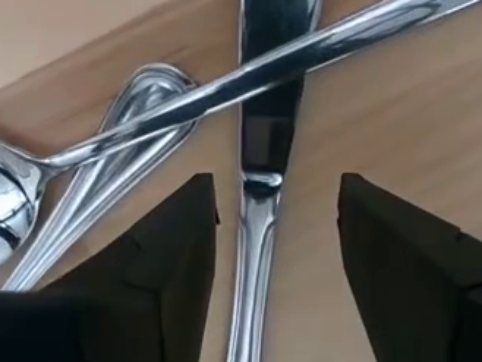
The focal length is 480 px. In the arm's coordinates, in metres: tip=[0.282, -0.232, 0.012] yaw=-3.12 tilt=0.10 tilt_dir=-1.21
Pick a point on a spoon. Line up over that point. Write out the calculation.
Spoon: at (198, 94)
Spot straight below the gripper: (270, 168)
Error right in the picture ≈ -0.019 m
Error up in the picture ≈ 0.020 m
Picture right, in the arm's axes = (cos(yaw), sin(yaw)) = (cos(-3.12), sin(-3.12)) = (-1.000, -0.022)
Picture up, in the arm's axes = (-sin(yaw), cos(yaw)) = (0.022, -1.000)
Move = error right × picture right + error up × picture up = -0.019 × (-1.000, -0.022) + 0.020 × (0.022, -1.000) = (0.019, -0.020) m
Goal = tip + move = (0.282, -0.232) + (0.019, -0.020) = (0.301, -0.252) m
Distance to move = √(0.019² + (-0.020)²) = 0.028 m
Lined up before moving (within 0.02 m)? 0.028 ≥ 0.02, so no
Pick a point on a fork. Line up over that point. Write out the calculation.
Fork: at (87, 194)
Spot straight below the gripper: (270, 168)
Error right in the picture ≈ -0.049 m
Error up in the picture ≈ -0.007 m
Picture right, in the arm's axes = (cos(yaw), sin(yaw)) = (cos(-3.12), sin(-3.12)) = (-1.000, -0.022)
Picture up, in the arm's axes = (-sin(yaw), cos(yaw)) = (0.022, -1.000)
Move = error right × picture right + error up × picture up = -0.049 × (-1.000, -0.022) + (-0.007) × (0.022, -1.000) = (0.049, 0.008) m
Goal = tip + move = (0.282, -0.232) + (0.049, 0.008) = (0.331, -0.224) m
Distance to move = √(0.049² + 0.008²) = 0.050 m
Lined up before moving (within 0.02 m)? 0.050 ≥ 0.02, so no
